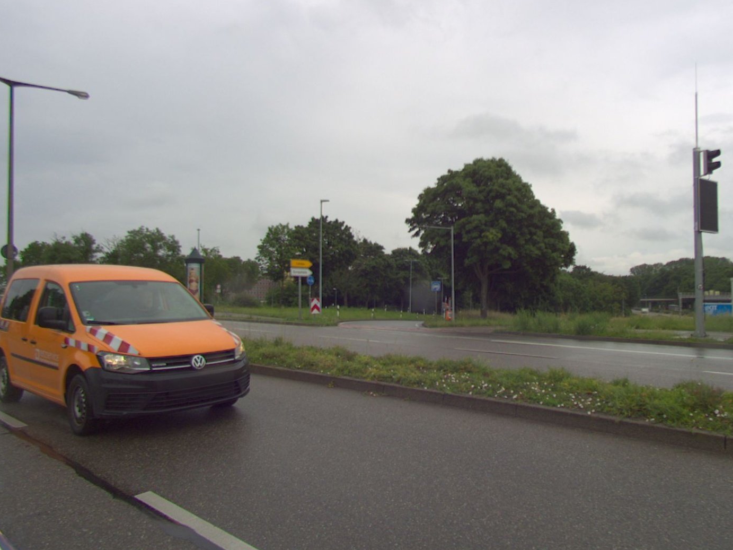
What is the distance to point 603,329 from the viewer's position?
62.9 ft

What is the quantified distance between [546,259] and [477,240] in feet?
17.8

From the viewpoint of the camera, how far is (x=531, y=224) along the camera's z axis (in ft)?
121

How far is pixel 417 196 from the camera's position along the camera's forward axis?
43605 mm

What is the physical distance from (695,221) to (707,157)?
214cm

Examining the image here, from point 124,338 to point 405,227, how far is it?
38233mm

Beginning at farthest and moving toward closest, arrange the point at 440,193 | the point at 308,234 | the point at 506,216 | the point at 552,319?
1. the point at 308,234
2. the point at 440,193
3. the point at 506,216
4. the point at 552,319

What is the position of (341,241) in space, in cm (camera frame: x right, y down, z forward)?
(-365, -493, 7999)

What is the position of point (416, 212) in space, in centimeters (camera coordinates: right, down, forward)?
(405, -481, 4165)

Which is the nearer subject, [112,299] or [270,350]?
[112,299]

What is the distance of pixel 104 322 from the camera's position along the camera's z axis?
7226 millimetres

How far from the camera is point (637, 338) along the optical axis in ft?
57.5

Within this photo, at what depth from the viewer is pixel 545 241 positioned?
40154 millimetres

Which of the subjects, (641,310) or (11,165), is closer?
(11,165)

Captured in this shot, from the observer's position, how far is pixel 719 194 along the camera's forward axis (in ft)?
55.1

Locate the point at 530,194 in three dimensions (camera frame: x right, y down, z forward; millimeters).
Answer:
(12354, -5890, 38853)

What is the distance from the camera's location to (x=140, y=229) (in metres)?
75.3

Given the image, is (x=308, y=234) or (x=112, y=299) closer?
(x=112, y=299)

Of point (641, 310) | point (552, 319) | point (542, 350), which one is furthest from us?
point (641, 310)

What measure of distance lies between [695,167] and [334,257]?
202ft

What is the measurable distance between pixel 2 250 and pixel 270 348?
1841 cm

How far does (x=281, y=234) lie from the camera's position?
7490 centimetres

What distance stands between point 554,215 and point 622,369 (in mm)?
31353
